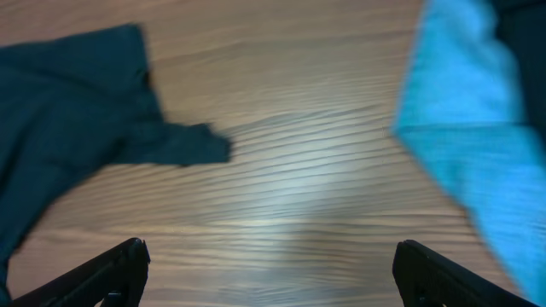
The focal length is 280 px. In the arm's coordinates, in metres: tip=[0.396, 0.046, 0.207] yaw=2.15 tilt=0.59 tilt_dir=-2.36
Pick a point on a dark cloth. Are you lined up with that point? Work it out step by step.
Dark cloth: pixel (524, 24)
Spot straight below the gripper: (297, 213)
Error right in the image ≈ 0.228 m
Error up in the image ≈ 0.190 m
Image right, in the arm's axes = (cos(yaw), sin(yaw)) = (cos(2.15), sin(2.15)) = (-0.547, 0.837)
Image up, in the arm's axes = (-sin(yaw), cos(yaw)) = (-0.837, -0.547)
Move = error right × image right + error up × image up = 0.228 × (-0.547, 0.837) + 0.190 × (-0.837, -0.547) = (-0.284, 0.087) m
New position = tip + move = (0.396, 0.046) + (-0.284, 0.087) = (0.112, 0.133) m
Length of the move = √((-0.284)² + 0.087²) = 0.297 m
Lined up (within 0.02 m)? 0.297 ≥ 0.02, so no
